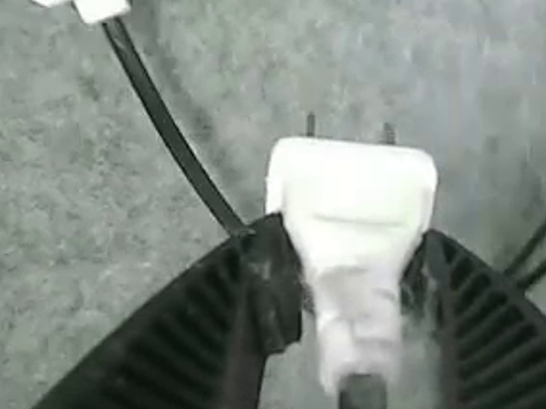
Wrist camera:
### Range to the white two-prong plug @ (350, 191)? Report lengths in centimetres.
12.6 cm or so.

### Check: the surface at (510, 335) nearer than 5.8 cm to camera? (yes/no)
No

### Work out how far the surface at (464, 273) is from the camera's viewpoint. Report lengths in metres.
Its depth is about 0.120 m.

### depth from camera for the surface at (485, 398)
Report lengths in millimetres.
The camera is 96 mm from the surface at (485, 398).

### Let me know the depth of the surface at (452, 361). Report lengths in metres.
Roughly 0.102 m.

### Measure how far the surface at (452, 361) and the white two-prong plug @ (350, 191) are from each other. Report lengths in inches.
Around 1.3 in, point to point.

